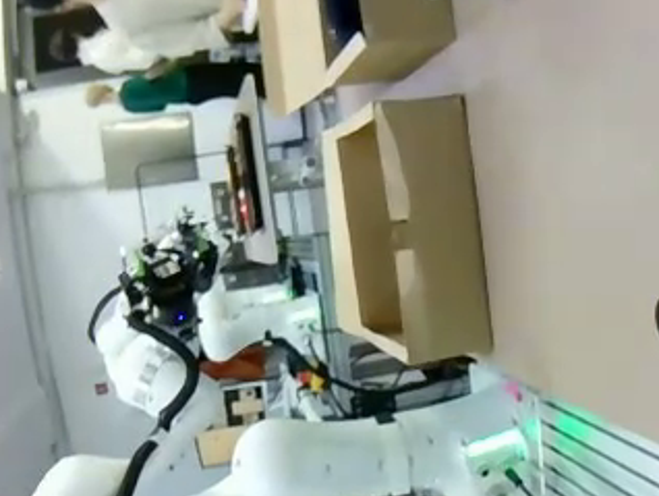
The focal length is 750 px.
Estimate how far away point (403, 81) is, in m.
0.83
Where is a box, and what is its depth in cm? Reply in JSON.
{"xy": [398, 181], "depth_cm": 66.2}
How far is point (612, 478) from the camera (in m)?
0.81
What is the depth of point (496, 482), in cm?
99.7
